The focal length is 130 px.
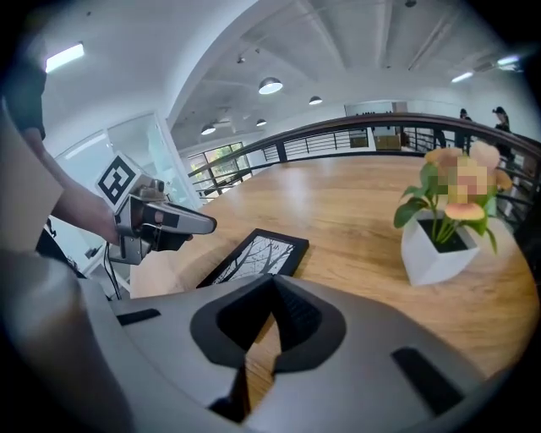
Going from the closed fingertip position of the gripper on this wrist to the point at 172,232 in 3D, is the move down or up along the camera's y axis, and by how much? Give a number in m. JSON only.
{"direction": "up", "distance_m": 0.027}

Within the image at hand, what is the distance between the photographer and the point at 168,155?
5.996 feet

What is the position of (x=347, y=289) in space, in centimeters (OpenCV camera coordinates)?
(8.6, 8.8, 12.2)

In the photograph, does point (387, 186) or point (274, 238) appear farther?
point (387, 186)

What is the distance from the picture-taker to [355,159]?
55.4 cm

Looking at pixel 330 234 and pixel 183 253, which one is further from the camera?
pixel 183 253

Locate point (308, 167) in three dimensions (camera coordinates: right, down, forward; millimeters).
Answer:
(179, -228, 608)

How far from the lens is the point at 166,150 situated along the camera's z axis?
1.771 metres

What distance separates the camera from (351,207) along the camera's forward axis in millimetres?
247

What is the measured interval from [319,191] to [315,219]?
13.3 cm

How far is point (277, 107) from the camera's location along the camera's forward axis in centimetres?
442.4

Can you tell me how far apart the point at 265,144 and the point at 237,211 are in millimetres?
867

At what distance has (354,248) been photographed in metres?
0.165

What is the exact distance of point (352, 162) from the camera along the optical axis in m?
0.516

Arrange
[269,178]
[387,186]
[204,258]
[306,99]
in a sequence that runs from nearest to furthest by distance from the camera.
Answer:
[204,258] < [387,186] < [269,178] < [306,99]

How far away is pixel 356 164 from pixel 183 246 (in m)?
0.700

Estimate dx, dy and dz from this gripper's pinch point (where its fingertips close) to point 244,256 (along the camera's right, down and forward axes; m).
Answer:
(-0.039, 0.019, 0.098)

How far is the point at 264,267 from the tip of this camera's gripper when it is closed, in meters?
0.073

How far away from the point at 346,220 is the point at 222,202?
17.84 inches

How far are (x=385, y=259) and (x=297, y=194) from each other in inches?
10.81

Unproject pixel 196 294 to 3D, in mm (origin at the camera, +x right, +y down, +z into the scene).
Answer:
(-46, 50, 63)

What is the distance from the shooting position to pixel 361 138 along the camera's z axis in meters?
3.885

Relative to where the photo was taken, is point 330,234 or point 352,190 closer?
point 330,234

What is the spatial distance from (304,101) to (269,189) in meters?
5.747

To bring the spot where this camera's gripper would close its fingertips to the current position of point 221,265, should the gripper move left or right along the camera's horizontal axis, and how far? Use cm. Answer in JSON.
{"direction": "left", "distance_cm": 7.8}

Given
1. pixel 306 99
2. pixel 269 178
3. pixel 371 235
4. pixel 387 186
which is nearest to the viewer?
pixel 371 235

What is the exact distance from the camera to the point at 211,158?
477.0cm
